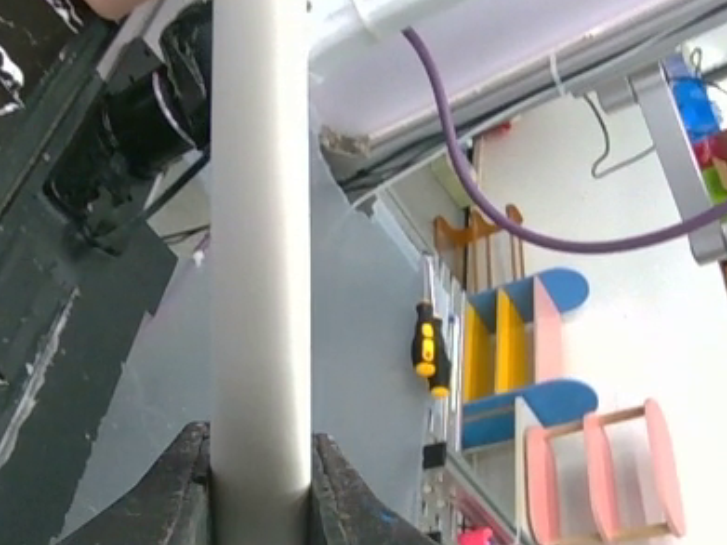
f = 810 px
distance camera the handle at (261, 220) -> Approx. 0.12 m.
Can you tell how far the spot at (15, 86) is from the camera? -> Approx. 0.52 m.
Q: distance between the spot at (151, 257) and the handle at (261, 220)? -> Approx. 0.48 m.
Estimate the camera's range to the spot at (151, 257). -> Approx. 0.58 m.
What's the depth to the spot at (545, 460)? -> Approx. 2.51 m.
